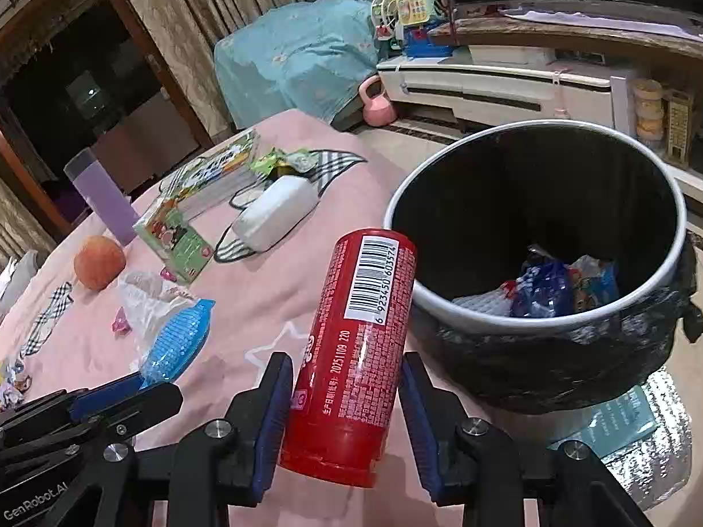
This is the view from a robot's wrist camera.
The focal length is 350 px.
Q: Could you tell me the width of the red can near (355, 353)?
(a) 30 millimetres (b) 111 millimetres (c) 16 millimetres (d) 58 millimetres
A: (a)
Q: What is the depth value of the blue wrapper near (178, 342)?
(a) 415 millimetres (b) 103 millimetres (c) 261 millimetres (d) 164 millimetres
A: (d)
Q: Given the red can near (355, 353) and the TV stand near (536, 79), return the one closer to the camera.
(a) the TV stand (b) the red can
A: (b)
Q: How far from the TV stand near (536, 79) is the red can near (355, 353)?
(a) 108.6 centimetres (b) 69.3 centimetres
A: (a)
